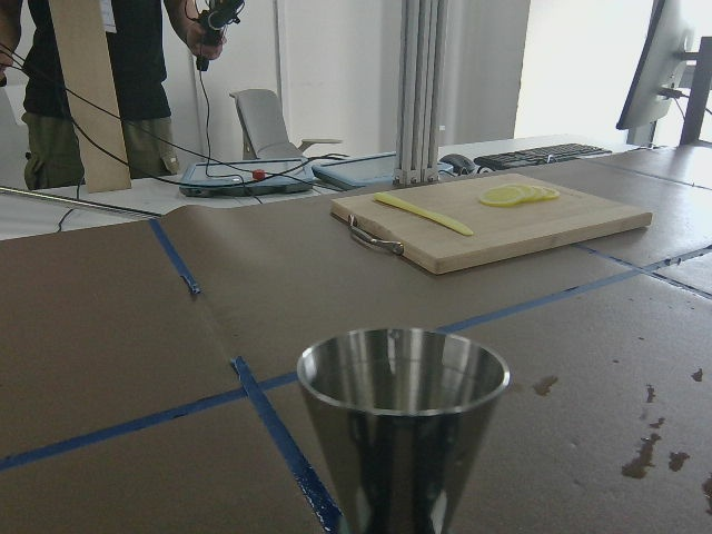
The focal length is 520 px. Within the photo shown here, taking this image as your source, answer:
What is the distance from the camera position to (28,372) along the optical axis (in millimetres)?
353

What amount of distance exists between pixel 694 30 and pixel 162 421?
4.844ft

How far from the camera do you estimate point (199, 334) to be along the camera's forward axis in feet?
1.313

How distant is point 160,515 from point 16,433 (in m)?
0.119

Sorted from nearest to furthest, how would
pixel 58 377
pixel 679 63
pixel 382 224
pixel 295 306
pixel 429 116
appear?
1. pixel 58 377
2. pixel 295 306
3. pixel 382 224
4. pixel 429 116
5. pixel 679 63

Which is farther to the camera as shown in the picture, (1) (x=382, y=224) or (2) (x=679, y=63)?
(2) (x=679, y=63)

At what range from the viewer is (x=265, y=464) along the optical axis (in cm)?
27.7

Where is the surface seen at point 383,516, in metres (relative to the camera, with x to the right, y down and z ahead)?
(0.009, 0.083, 0.173)

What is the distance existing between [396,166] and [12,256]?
1.689 feet

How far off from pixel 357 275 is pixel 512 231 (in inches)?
7.35

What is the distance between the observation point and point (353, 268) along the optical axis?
1.691 feet

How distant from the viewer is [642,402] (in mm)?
326

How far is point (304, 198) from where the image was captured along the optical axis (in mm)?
741

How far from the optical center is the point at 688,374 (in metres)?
0.353

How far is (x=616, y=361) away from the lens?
0.368m

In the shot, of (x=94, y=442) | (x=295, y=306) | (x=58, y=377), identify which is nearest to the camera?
(x=94, y=442)

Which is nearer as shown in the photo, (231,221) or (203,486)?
(203,486)

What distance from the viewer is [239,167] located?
1262mm

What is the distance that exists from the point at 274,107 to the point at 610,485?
91.21 inches

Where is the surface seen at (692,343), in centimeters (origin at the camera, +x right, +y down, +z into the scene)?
(25.4, 5.6, 39.0)

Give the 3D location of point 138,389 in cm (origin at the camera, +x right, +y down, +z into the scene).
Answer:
(-14.1, 7.8, 33.6)

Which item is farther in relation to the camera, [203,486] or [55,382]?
[55,382]

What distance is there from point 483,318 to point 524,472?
166mm
